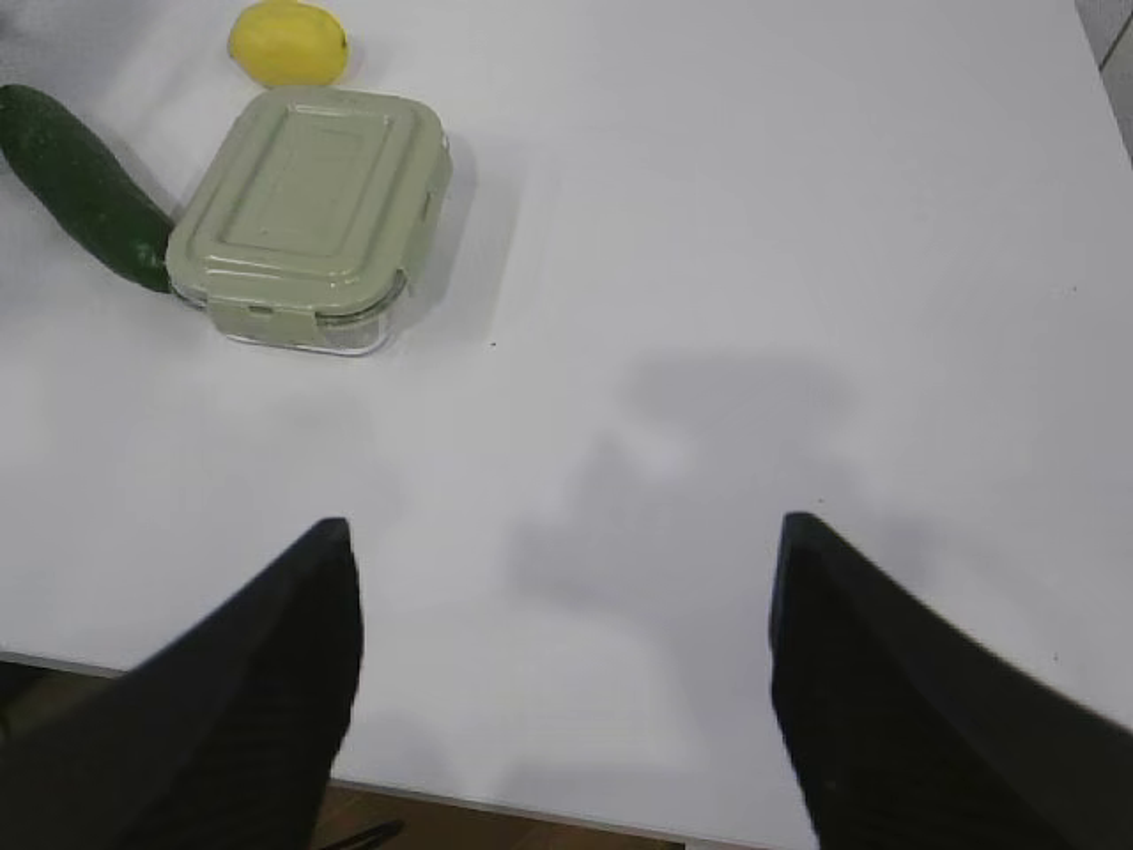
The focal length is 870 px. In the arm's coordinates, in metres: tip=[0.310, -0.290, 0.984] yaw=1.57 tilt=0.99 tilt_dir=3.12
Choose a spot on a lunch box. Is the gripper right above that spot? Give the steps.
Lunch box: pixel (317, 213)
Where the gripper would land: (528, 794)
Gap right in the picture ≈ -0.095 m
Gap up in the picture ≈ 0.227 m
Picture right, in the arm's axes = (cos(yaw), sin(yaw)) = (cos(1.57), sin(1.57)) = (0.001, 1.000)
Picture up, in the arm's axes = (-sin(yaw), cos(yaw)) = (-1.000, 0.001)
Move = gap right × picture right + gap up × picture up = -0.095 × (0.001, 1.000) + 0.227 × (-1.000, 0.001) = (-0.227, -0.095) m
New position = tip + move = (0.310, -0.290) + (-0.227, -0.095) = (0.083, -0.385) m
Length of the move = √((-0.227)² + (-0.095)²) = 0.246 m
Lined up (within 0.02 m)? 0.246 ≥ 0.02, so no
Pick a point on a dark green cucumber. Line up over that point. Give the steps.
Dark green cucumber: pixel (80, 188)
Where the gripper would land: (528, 794)
Gap right in the picture ≈ -0.213 m
Gap up in the picture ≈ 0.260 m
Picture right, in the arm's axes = (cos(yaw), sin(yaw)) = (cos(1.57), sin(1.57)) = (0.001, 1.000)
Picture up, in the arm's axes = (-sin(yaw), cos(yaw)) = (-1.000, 0.001)
Move = gap right × picture right + gap up × picture up = -0.213 × (0.001, 1.000) + 0.260 × (-1.000, 0.001) = (-0.260, -0.213) m
New position = tip + move = (0.310, -0.290) + (-0.260, -0.213) = (0.050, -0.503) m
Length of the move = √((-0.260)² + (-0.213)²) = 0.336 m
Lined up before moving (within 0.02 m)? 0.336 ≥ 0.02, so no
